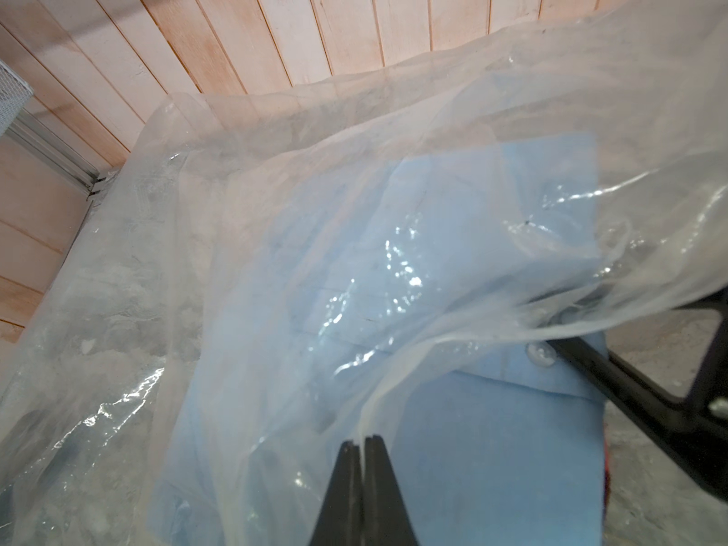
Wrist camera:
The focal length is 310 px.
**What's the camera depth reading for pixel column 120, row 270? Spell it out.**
forty centimetres

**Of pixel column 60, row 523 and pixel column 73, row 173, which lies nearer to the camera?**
pixel column 60, row 523

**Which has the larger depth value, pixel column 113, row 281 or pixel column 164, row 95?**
pixel column 164, row 95

